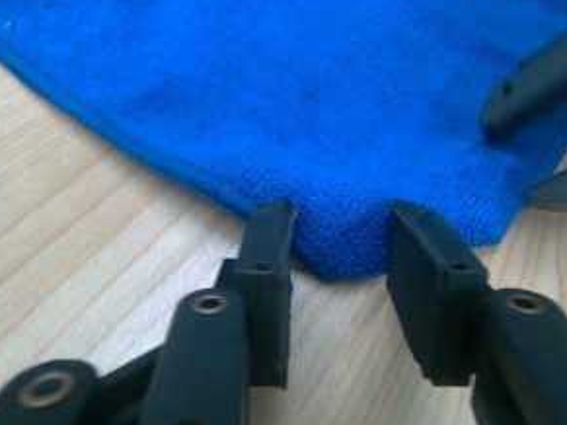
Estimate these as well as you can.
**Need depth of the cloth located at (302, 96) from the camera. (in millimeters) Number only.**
138

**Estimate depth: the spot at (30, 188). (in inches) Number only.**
4.6

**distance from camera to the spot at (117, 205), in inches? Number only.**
4.6

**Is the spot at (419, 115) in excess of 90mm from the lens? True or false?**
true

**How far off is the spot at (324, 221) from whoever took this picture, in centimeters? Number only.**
9.8

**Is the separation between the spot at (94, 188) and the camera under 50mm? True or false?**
false

